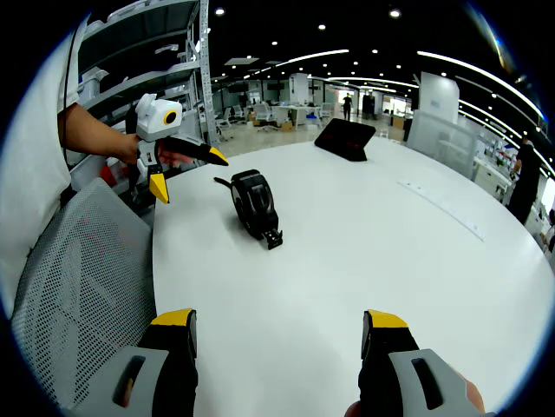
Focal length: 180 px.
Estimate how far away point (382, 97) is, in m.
4.26
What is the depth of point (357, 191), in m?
0.37
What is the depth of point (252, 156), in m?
0.57
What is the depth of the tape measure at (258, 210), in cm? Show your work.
Actual span: about 11.7 cm
Edges: (236, 174), (280, 245)
Span in pixels = sqrt((280 - 236)^2 + (245 - 174)^2) = 84 px
Depth = focal length * actual span / span in pixels = 180 * 11.7 / 84 = 25.1 cm
